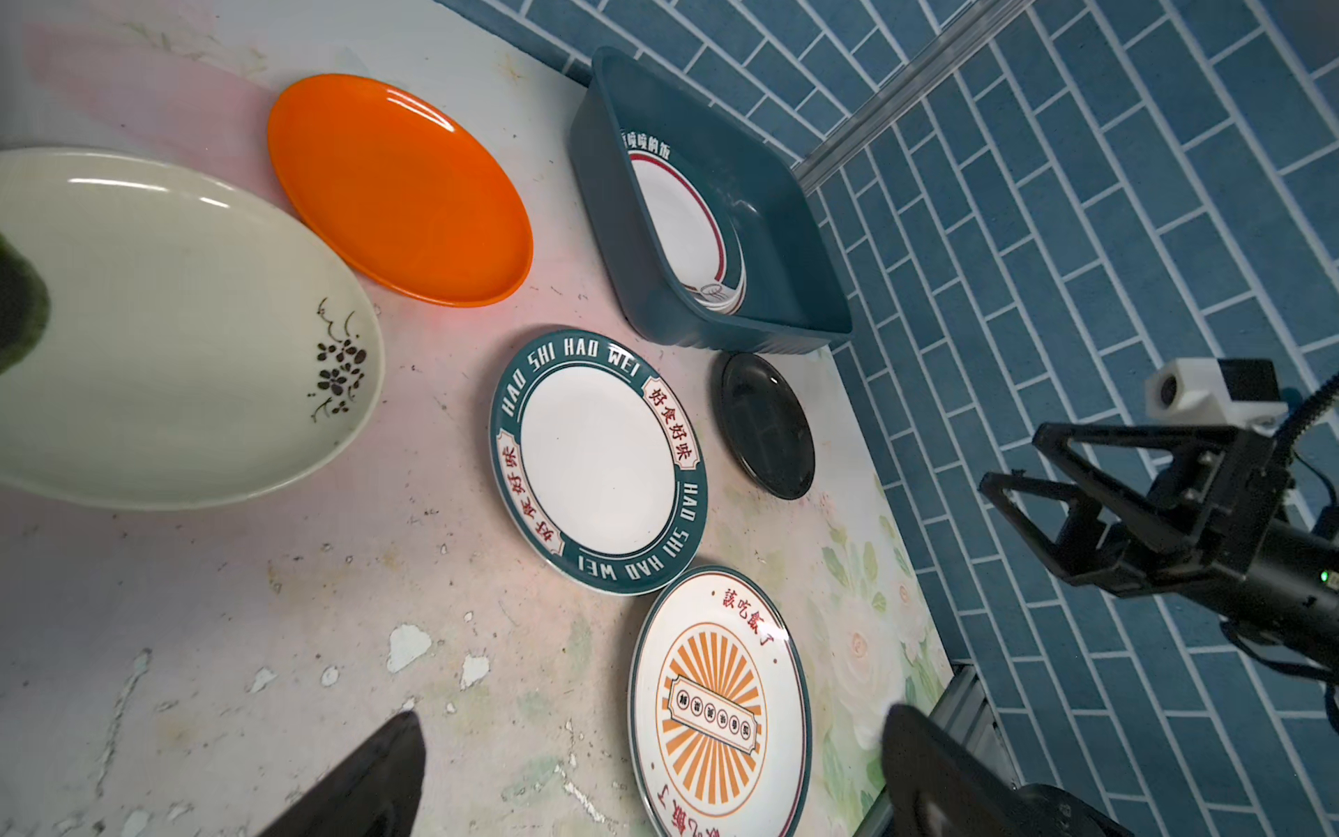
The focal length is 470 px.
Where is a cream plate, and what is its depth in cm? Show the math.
Position in the image: (192, 381)
Edges: (191, 171), (191, 507)
Size in pixels = 507 - 171 = 336 px
Real size ≈ 14.9 cm
Distance = focal length × real size / size in pixels = 470 × 14.9 / 336 = 20.8 cm
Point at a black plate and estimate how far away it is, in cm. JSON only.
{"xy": [764, 425], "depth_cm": 49.2}
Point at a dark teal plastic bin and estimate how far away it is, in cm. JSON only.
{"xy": [667, 318], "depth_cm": 38.2}
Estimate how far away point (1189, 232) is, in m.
0.491
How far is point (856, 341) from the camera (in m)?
0.748
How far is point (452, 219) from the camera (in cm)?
32.0
